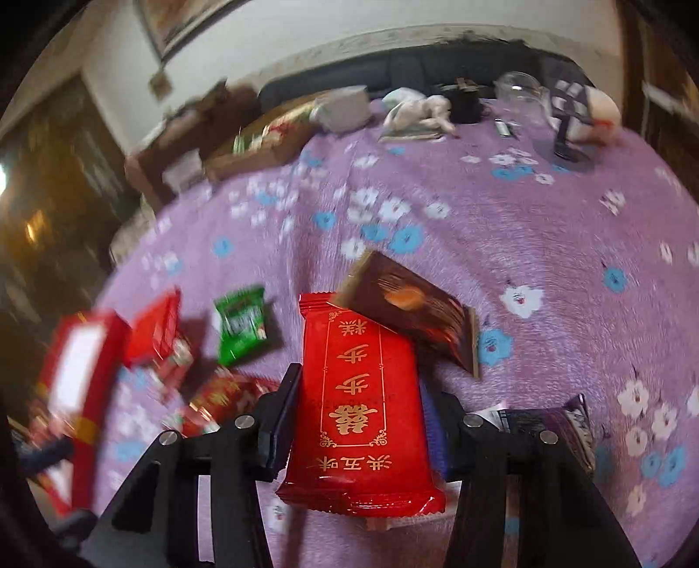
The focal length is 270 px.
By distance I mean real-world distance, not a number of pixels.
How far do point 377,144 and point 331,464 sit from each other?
0.34 metres

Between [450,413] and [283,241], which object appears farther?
[283,241]

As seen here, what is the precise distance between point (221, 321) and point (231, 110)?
1.64m

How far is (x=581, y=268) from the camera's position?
0.433 ft

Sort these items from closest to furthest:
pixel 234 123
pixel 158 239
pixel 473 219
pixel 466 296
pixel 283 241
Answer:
1. pixel 466 296
2. pixel 473 219
3. pixel 283 241
4. pixel 158 239
5. pixel 234 123

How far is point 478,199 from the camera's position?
0.20 meters

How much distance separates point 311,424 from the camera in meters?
0.09

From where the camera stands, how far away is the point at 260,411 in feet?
0.28

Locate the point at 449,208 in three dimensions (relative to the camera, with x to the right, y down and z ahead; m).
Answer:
(0.079, -0.061, 0.199)

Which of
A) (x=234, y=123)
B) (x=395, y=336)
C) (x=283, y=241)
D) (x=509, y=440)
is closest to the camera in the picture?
(x=509, y=440)

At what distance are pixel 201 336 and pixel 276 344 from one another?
0.08 metres

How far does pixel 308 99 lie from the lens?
1.714ft

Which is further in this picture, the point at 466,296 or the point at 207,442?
the point at 466,296

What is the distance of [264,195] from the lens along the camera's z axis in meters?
0.30

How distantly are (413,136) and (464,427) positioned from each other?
0.33 m

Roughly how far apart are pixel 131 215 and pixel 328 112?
9.821ft

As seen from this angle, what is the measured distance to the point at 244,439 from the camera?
6.9 cm

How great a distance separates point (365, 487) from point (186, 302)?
227 millimetres

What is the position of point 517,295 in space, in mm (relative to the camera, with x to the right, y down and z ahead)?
(100, 5, 138)

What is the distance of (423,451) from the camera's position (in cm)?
7.9

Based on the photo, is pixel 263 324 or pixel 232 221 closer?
pixel 263 324

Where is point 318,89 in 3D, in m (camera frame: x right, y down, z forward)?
(-0.171, -1.031, 1.150)

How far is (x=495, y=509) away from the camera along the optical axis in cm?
3.8
